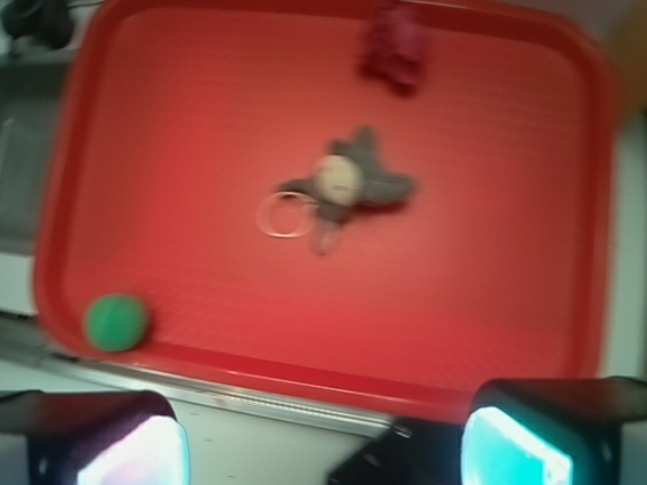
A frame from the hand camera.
Operator: Let's figure out how wide the green ball is.
Robot: About 0.042 m, judging by the image.
